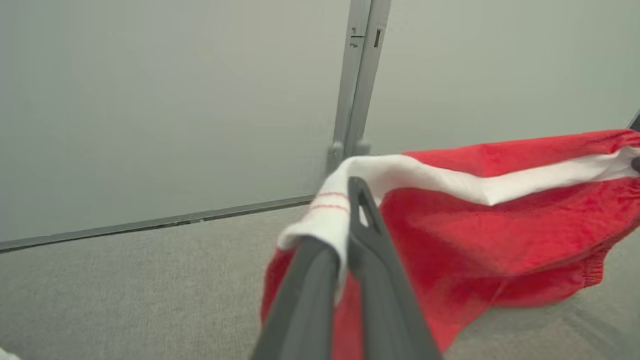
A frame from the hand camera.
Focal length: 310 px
- further back: the point at (15, 158) or the point at (31, 238): point at (31, 238)
- the metal post at (367, 59) depth value (cm): 63.8
- lens-to-point at (291, 142) distance (cm): 71.3
- depth of the point at (265, 206) (cm): 78.9
